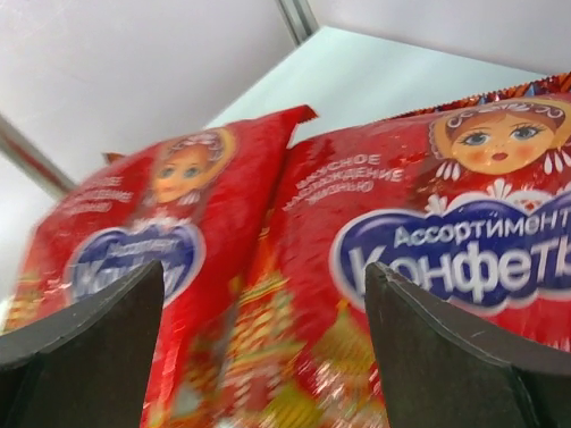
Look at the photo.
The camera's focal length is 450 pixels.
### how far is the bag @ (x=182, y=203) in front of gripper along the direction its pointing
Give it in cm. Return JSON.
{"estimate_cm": 9.1}

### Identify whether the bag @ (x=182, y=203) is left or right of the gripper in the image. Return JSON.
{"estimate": "left"}

